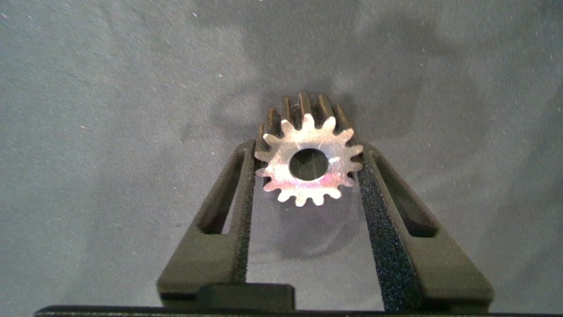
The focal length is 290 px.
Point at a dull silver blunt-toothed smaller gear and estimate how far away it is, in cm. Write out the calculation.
Position in the image: (305, 149)
Edge pixels: (261, 176), (350, 127)
Size in pixels = sqrt((350 - 261)^2 + (176 - 127)^2) = 102 px
Actual size ≈ 4.0 cm
Distance = focal length * actual size / size in pixels = 290 * 4.0 / 102 = 11.4 cm
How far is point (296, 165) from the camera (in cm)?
11.7
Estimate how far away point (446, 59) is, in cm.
11.3
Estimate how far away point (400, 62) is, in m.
0.113
